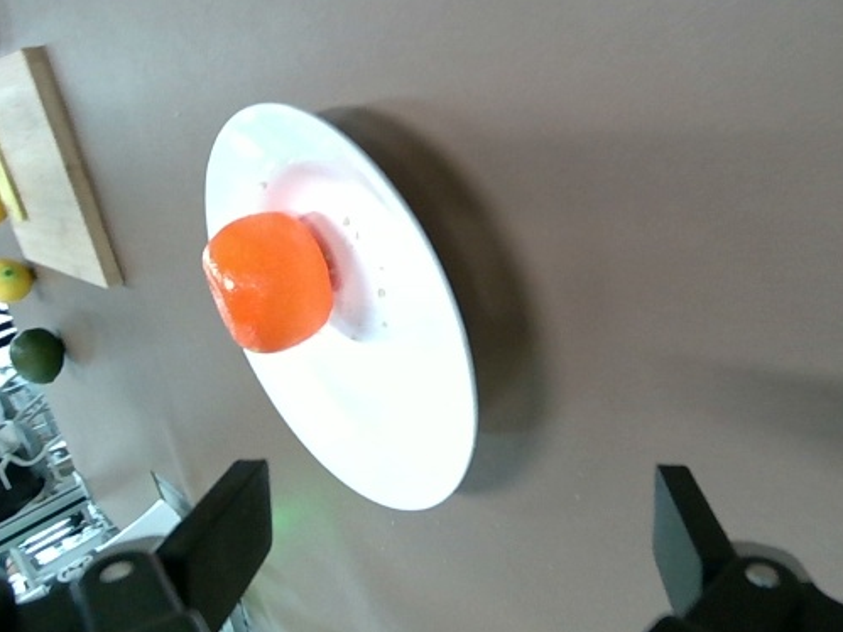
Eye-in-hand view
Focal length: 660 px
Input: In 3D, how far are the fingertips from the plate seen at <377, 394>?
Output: About 19.8 cm from the plate seen at <377, 394>.
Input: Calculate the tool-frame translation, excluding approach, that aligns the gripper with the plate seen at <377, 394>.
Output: Shift 5.9 cm to the left and 4.4 cm down.
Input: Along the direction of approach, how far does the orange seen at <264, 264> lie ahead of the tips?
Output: Approx. 15.4 cm.
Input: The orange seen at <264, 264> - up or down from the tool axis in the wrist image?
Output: That's a move up.
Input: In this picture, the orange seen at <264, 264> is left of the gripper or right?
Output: The orange seen at <264, 264>? left.
